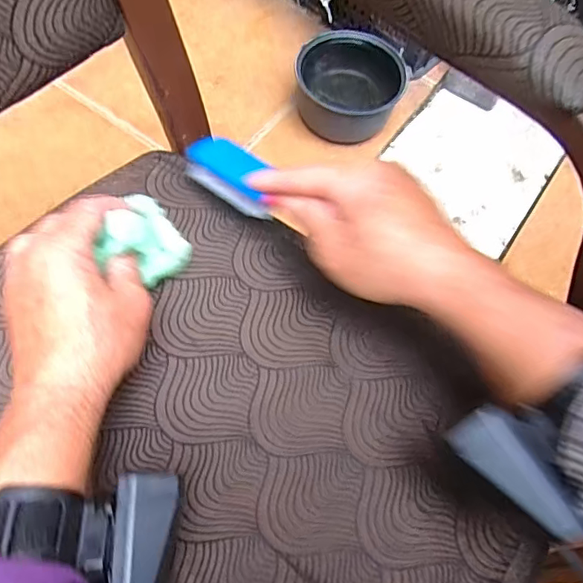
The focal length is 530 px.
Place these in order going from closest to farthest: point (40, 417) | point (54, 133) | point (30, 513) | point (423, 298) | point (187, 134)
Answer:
point (30, 513) → point (40, 417) → point (423, 298) → point (187, 134) → point (54, 133)

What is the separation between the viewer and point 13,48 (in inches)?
12.17

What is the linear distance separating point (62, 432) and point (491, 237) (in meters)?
0.840

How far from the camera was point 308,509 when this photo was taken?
0.335 metres

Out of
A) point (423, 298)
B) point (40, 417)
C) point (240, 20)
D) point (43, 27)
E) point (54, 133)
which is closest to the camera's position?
point (40, 417)

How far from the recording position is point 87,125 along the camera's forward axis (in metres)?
0.976

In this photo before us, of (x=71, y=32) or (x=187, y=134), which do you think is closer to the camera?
(x=71, y=32)

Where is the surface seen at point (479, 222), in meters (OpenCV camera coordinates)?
(0.332, -0.122, 0.940)

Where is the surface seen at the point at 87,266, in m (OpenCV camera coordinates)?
(-0.113, -0.014, 0.295)

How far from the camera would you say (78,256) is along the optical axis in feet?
0.961

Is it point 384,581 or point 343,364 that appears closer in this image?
point 384,581

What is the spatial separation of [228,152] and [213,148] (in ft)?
0.038

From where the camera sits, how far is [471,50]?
0.842 ft

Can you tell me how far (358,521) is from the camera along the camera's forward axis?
0.332 m

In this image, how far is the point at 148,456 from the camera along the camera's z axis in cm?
34.7

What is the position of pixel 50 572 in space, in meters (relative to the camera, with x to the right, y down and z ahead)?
(-0.100, 0.116, 0.220)

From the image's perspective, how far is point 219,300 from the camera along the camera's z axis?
38.7 centimetres

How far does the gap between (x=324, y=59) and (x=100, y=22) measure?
783 mm

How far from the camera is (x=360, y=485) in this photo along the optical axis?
341 millimetres

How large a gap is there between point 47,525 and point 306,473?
164mm

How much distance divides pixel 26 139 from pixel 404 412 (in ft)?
2.929

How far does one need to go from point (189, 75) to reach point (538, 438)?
0.349 metres

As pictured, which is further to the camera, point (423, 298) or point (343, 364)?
point (343, 364)
